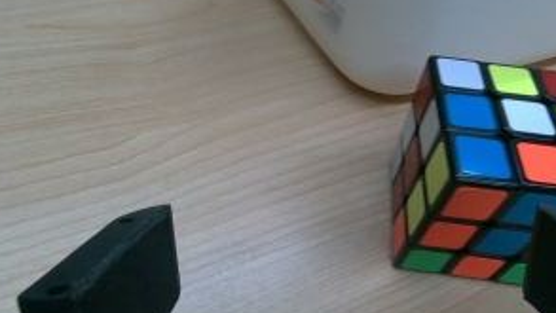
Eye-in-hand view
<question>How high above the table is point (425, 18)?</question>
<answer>about 53 millimeters</answer>
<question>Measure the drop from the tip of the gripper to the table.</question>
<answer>about 42 millimeters</answer>
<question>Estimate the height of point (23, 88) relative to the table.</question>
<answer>about 0 millimeters</answer>
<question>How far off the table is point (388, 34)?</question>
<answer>about 43 millimeters</answer>
